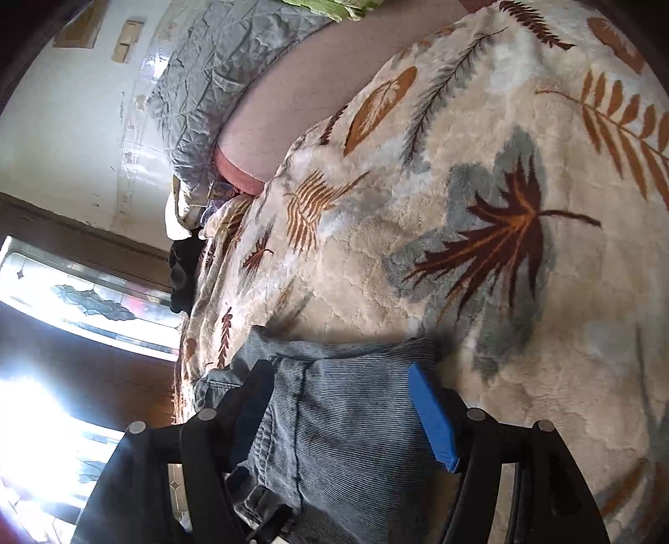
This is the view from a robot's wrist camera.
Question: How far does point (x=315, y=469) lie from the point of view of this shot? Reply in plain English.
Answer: The camera is 0.165 metres from point (x=315, y=469).

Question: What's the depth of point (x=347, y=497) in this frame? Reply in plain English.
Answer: Roughly 0.135 metres from the viewpoint.

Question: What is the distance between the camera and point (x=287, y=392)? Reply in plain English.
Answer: 0.208 metres or so.

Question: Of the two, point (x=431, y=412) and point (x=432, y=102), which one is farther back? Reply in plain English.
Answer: Point (x=432, y=102) is the more distant one.

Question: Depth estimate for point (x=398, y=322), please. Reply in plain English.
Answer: 0.172 metres from the camera.

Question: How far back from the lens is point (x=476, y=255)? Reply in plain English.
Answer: It's about 0.138 metres away.

